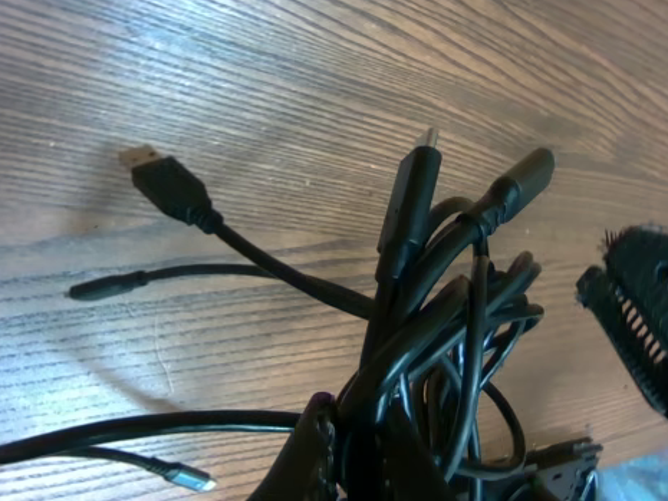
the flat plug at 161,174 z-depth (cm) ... 21.9
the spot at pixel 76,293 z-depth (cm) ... 22.8
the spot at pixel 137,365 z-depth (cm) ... 25.2
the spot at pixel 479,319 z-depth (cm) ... 10.4
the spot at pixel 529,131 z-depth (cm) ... 32.9
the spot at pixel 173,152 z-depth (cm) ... 22.8
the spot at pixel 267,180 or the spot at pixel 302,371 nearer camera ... spot at pixel 267,180
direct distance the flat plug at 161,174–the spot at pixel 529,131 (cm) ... 25.2
